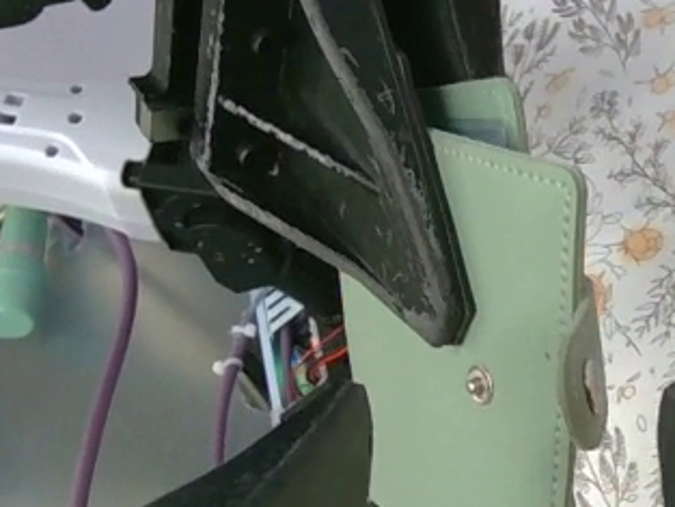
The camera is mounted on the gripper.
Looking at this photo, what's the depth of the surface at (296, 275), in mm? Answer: 476 millimetres.
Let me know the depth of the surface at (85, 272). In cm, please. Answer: 77.1 centimetres.
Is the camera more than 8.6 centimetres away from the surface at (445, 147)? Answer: Yes.
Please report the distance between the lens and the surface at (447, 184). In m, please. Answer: 0.202 metres.
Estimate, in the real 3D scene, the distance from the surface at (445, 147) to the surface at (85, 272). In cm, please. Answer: 61.0 centimetres.
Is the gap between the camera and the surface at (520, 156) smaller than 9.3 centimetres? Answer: No.
